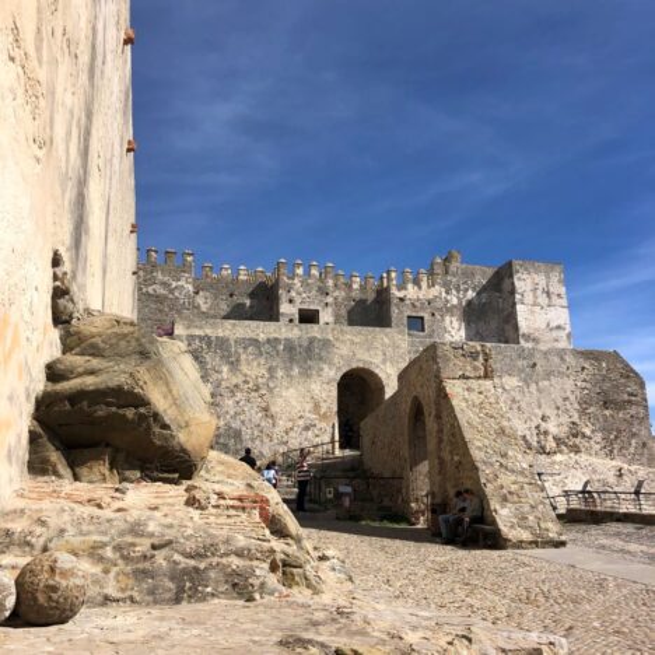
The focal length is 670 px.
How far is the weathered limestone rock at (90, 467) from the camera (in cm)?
386.7
